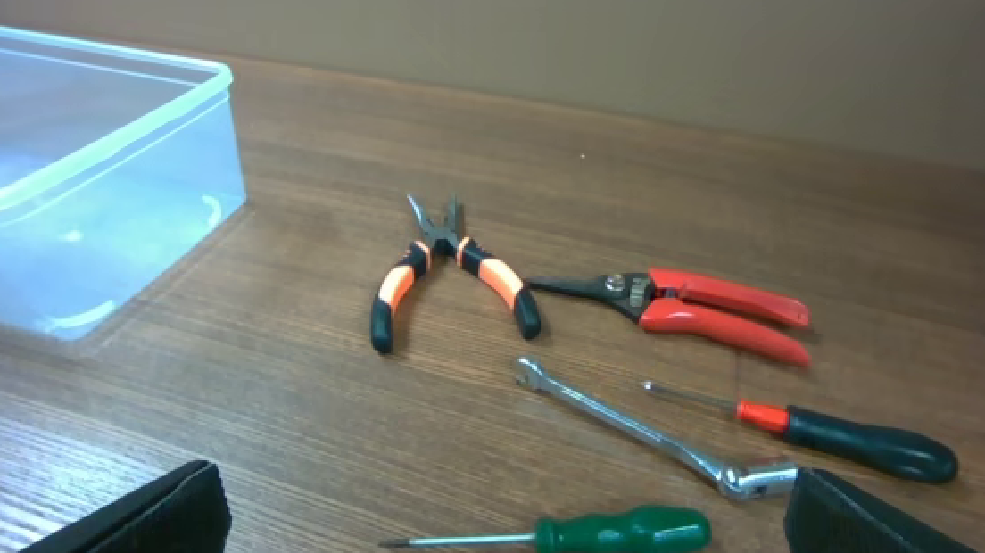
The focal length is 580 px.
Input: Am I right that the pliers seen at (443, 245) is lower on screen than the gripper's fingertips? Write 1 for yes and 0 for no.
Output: 0.
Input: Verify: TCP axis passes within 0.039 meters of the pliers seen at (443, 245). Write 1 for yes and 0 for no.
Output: 0
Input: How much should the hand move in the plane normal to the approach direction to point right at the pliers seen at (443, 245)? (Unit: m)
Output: Left 0.045 meters, then down 0.071 meters.
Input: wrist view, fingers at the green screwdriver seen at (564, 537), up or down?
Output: Down.
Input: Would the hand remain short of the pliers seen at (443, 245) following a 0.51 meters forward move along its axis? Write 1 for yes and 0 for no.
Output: 0
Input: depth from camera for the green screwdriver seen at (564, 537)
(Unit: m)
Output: Roughly 0.237 meters.
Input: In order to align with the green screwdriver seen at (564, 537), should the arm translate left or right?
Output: Right.
